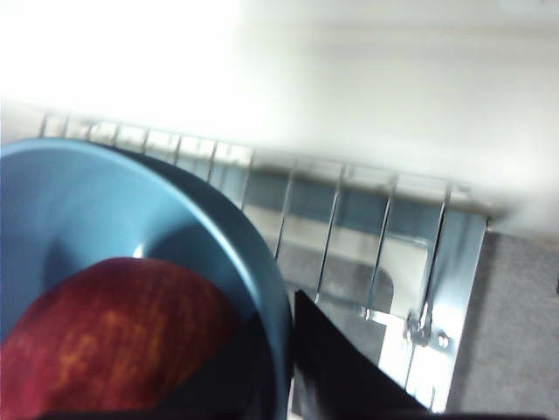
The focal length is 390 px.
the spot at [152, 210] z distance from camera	135 mm
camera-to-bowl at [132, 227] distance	141 mm
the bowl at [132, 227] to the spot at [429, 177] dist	159 mm
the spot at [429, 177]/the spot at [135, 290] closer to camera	the spot at [135, 290]
